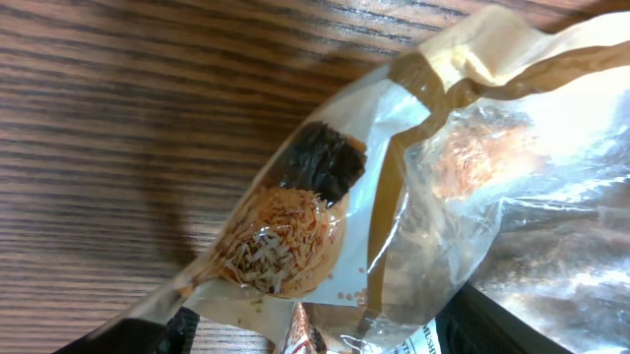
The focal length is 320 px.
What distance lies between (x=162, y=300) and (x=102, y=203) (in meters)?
0.032

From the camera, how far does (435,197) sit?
0.078m

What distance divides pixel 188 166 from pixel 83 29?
1.47 inches

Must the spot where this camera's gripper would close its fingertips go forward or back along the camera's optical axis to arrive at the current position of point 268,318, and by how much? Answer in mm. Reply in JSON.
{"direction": "back", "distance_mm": 26}

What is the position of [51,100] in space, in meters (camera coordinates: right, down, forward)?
(-0.062, -0.018, 0.074)

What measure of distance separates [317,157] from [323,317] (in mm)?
35

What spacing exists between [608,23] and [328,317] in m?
0.099

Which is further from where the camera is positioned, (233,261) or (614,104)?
(614,104)

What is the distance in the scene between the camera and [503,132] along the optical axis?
84 millimetres

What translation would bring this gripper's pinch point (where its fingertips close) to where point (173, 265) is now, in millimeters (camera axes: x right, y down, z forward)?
(-42, -7, 0)

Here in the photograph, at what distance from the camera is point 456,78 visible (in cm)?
7.8

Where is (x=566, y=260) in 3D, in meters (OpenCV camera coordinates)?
(0.084, 0.027, 0.106)

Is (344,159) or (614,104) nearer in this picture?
(344,159)

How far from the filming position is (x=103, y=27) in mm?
69

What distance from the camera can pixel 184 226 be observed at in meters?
0.091

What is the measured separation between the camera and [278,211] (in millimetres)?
63

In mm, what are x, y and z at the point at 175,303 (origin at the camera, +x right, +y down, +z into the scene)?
(-34, 31, 78)

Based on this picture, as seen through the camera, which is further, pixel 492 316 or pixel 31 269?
pixel 31 269

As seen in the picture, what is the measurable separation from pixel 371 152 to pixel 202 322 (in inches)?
3.22

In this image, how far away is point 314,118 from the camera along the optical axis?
80 mm

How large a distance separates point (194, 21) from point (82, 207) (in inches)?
2.28

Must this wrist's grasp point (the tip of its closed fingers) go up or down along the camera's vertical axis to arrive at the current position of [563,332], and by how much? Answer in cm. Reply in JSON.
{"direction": "down", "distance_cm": 2.4}

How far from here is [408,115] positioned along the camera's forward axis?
0.244ft

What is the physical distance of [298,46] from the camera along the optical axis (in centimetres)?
7.5

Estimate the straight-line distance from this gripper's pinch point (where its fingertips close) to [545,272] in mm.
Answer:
79
